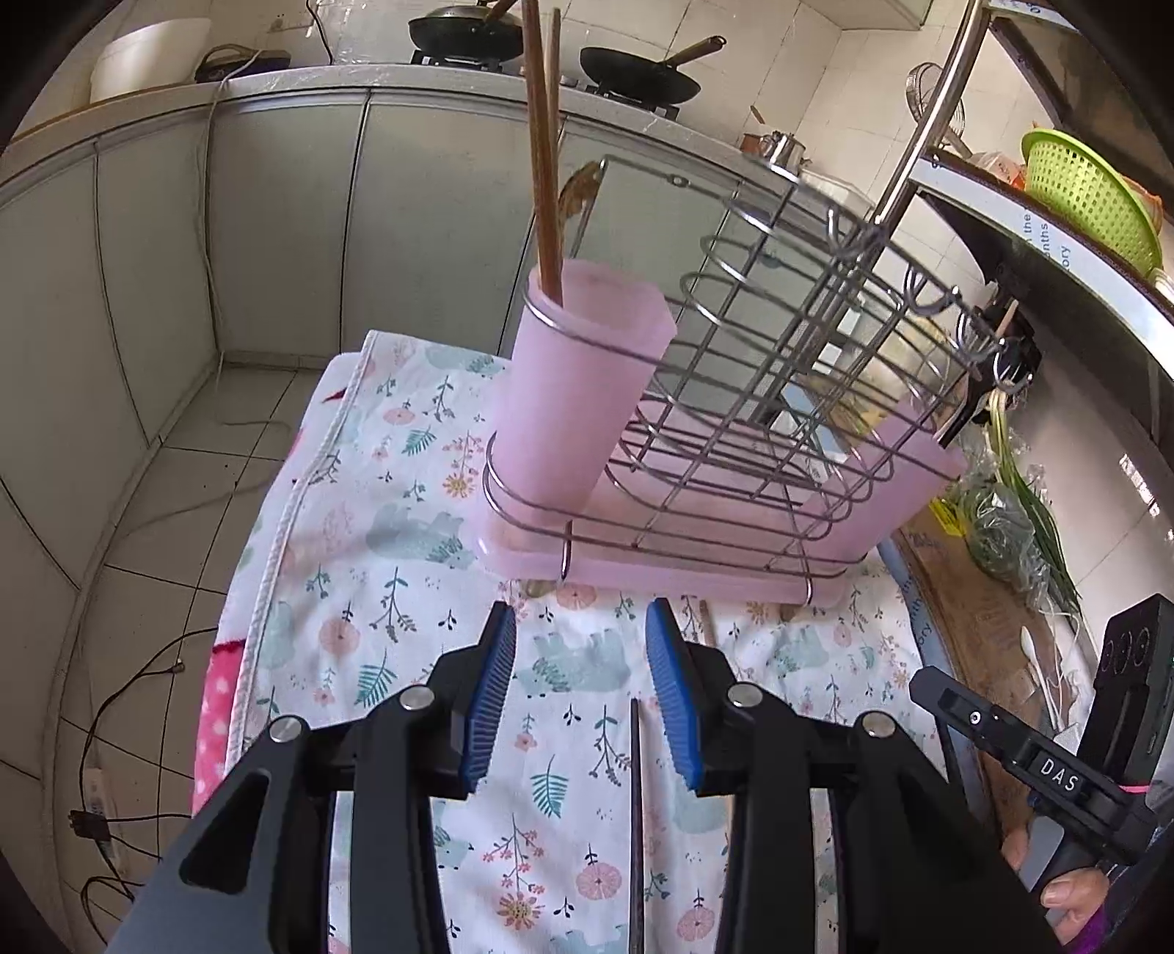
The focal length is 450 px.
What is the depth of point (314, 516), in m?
0.226
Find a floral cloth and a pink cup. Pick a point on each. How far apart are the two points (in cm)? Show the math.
Floral cloth: pixel (373, 584), depth ≈ 23.2 cm
Pink cup: pixel (569, 402), depth ≈ 17.6 cm
Difference in the image plane ≈ 14.1 cm
Depth difference = 23.2 - 17.6 = 5.6 cm
Distance = sqrt(difference in the image plane^2 + depth difference^2) = sqrt(14.1^2 + 5.6^2) = 15.2 cm
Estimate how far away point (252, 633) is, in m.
0.176
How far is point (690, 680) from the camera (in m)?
0.086
